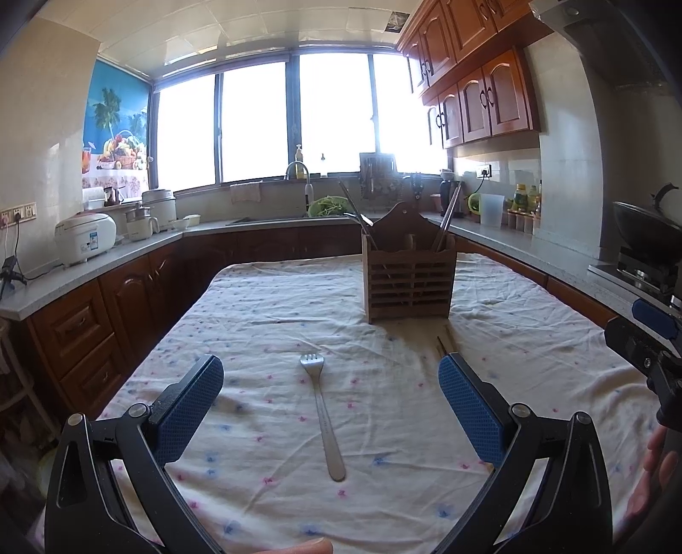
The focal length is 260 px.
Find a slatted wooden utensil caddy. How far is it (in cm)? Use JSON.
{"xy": [410, 281], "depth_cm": 39.0}
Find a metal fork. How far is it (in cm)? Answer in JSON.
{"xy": [311, 362], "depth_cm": 29.9}
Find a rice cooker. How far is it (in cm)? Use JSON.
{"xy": [160, 199], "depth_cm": 148.6}
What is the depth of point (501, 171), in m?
1.298
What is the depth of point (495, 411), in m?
0.063
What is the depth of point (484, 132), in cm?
103.4
